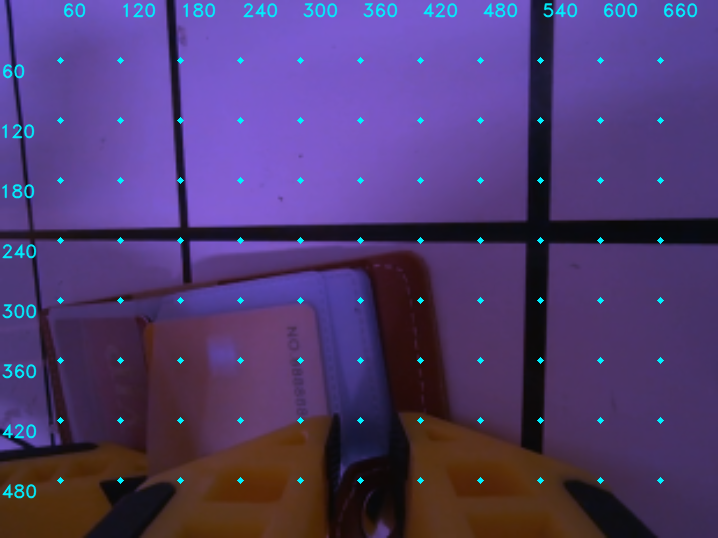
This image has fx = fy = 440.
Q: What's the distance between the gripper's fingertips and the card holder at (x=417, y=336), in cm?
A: 2.4 centimeters
